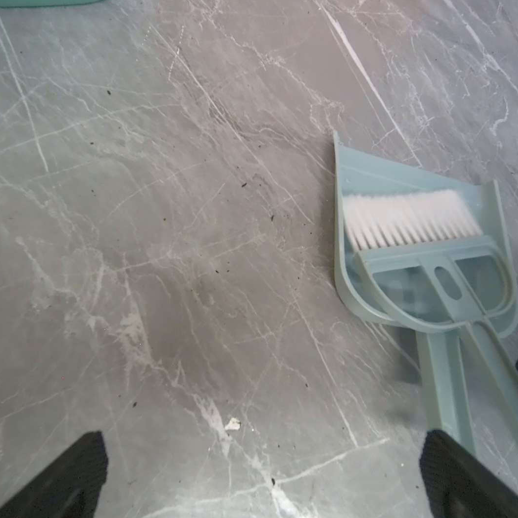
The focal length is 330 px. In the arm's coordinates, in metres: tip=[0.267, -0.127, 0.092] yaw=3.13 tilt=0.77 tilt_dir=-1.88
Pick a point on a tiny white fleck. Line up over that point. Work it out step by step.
Tiny white fleck: pixel (232, 423)
Spot straight below the gripper: (219, 409)
Error right in the picture ≈ 0.007 m
Error up in the picture ≈ -0.006 m
Picture right, in the arm's axes = (cos(yaw), sin(yaw)) = (cos(3.13), sin(3.13)) = (-1.000, 0.012)
Picture up, in the arm's axes = (-sin(yaw), cos(yaw)) = (-0.012, -1.000)
Move = error right × picture right + error up × picture up = 0.007 × (-1.000, 0.012) + (-0.006) × (-0.012, -1.000) = (-0.007, 0.006) m
Target = tip + move = (0.267, -0.127) + (-0.007, 0.006) = (0.260, -0.121) m
Distance to move = √((-0.007)² + 0.006²) = 0.009 m
Lined up before the move (within 0.02 m)? 0.009 < 0.02, so yes
